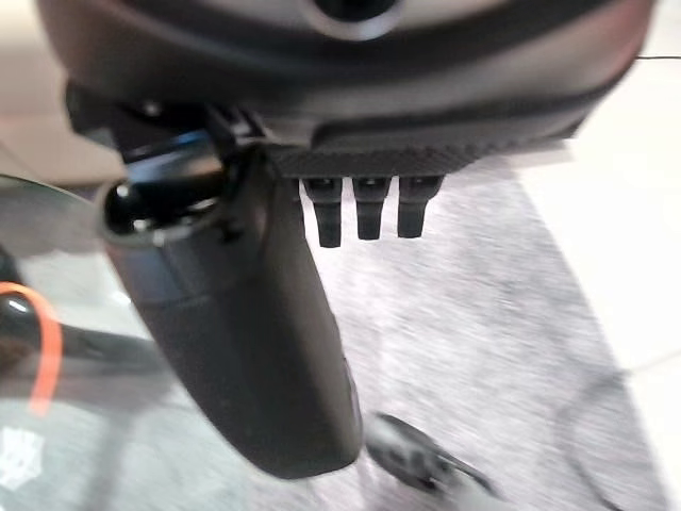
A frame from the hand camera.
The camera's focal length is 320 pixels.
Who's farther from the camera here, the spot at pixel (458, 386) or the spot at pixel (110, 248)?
spot at pixel (458, 386)
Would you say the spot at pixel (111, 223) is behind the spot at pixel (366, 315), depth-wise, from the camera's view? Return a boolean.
False
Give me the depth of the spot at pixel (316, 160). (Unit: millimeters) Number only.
73
